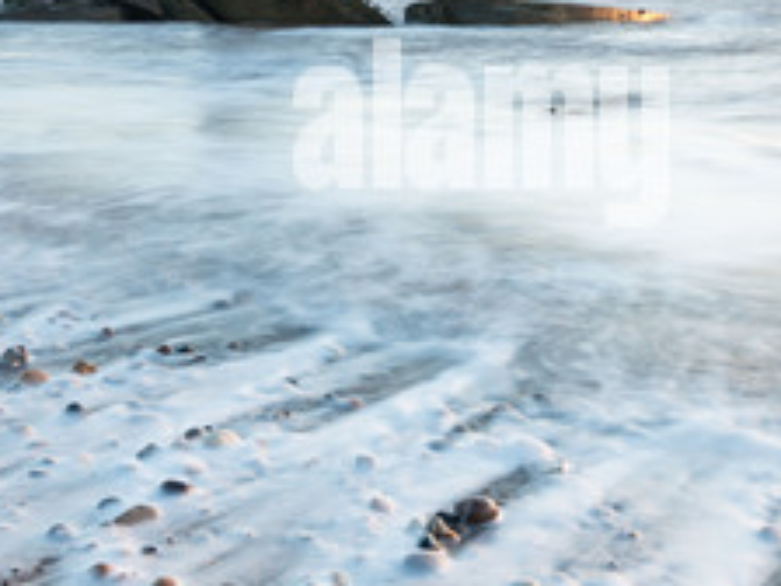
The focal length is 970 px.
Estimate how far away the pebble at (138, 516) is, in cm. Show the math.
Endpoints: (112, 522), (157, 508)
Real span ≈ 12.0 cm
Apparent span = √((157 - 112)² + (522 - 508)²) = 47 px
Distance = focal length · real span / apparent span = 970 · 12.0 / 47 = 247.7 cm
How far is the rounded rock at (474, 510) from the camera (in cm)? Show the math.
Endpoints: (453, 509), (501, 509)
Real span ≈ 12.1 cm
Apparent span = 501 - 453 = 48 px
Distance = focal length · real span / apparent span = 970 · 12.1 / 48 = 244.5 cm
